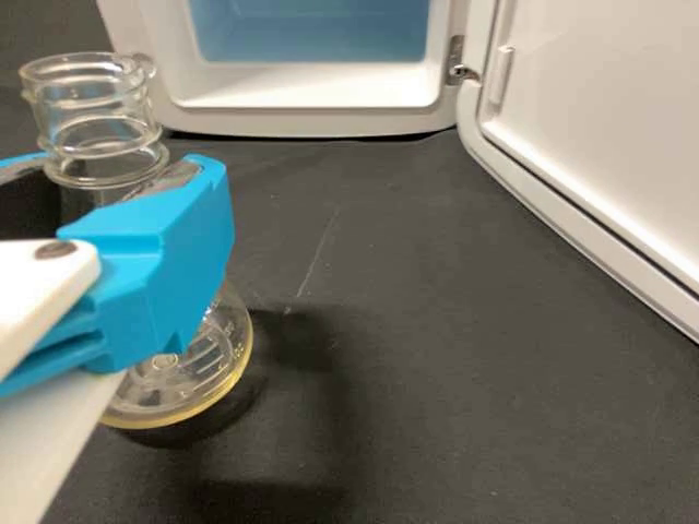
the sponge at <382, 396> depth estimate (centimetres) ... not found
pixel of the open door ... <590, 142>
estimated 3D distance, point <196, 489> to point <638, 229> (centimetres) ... 24
